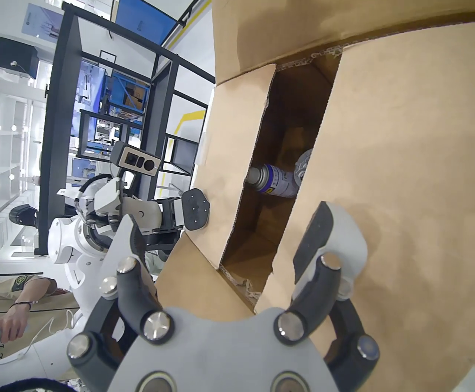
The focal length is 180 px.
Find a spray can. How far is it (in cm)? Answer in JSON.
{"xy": [268, 179], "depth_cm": 24.3}
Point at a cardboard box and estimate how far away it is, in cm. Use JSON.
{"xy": [393, 149], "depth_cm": 9.2}
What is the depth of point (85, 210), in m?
0.208
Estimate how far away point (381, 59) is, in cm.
10.0
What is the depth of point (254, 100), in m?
0.192
